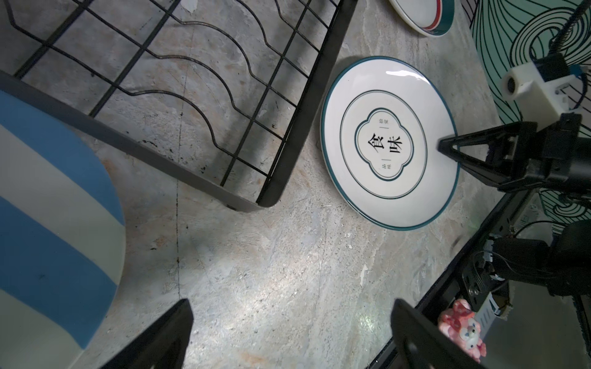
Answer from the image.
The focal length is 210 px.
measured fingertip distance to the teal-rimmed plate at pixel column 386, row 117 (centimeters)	26
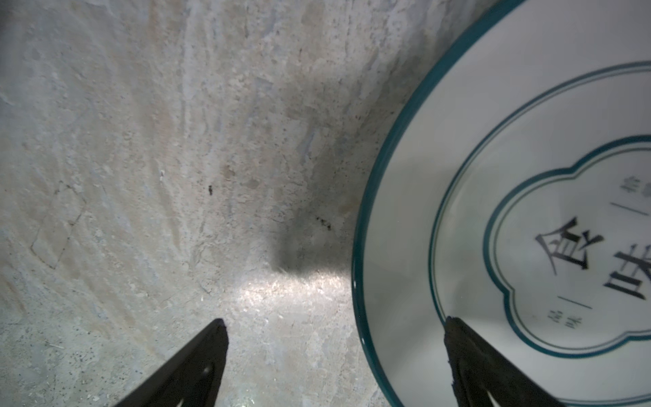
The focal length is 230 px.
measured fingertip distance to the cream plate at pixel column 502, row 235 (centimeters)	8
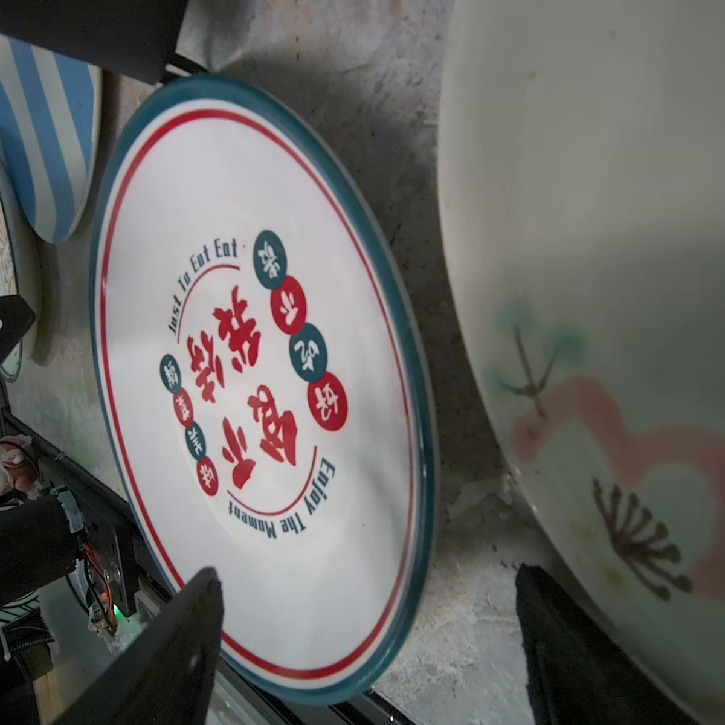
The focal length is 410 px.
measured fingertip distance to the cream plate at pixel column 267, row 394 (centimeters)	8
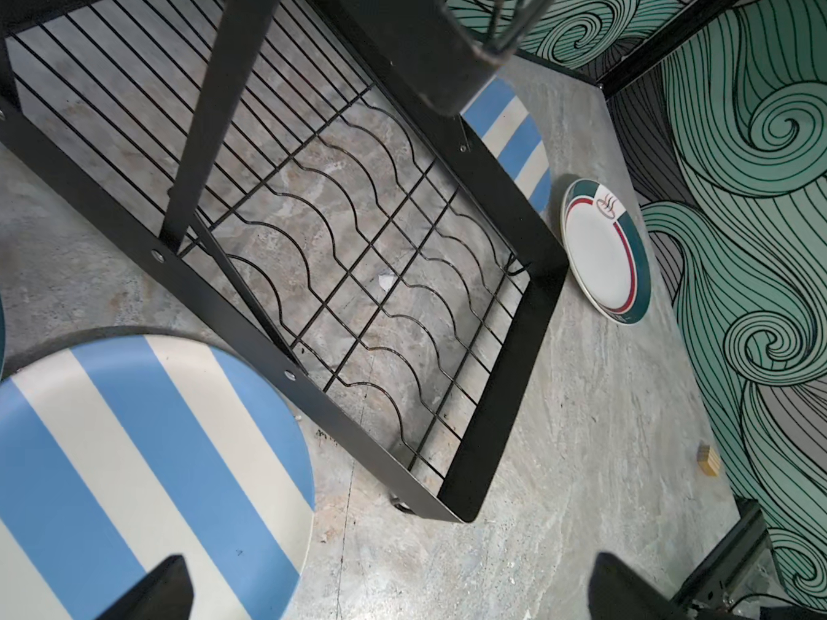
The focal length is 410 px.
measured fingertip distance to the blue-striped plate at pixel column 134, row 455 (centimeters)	21
